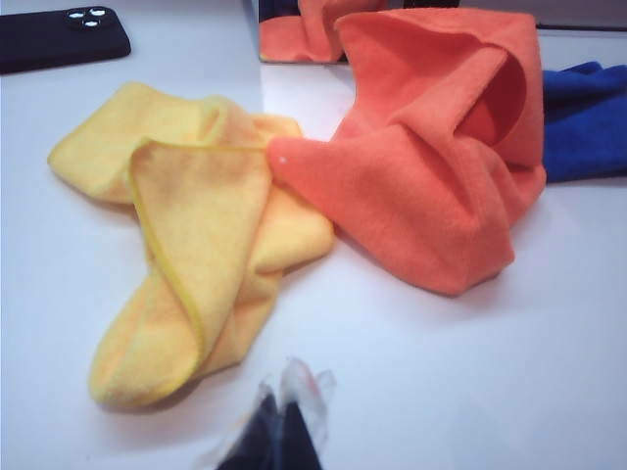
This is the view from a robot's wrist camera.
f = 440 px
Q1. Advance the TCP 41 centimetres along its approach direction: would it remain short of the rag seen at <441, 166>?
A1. No

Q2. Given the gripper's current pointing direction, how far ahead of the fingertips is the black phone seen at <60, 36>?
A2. 36.7 centimetres

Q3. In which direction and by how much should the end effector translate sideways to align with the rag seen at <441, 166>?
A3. Right by 7.7 centimetres

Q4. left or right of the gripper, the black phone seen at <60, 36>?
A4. Left

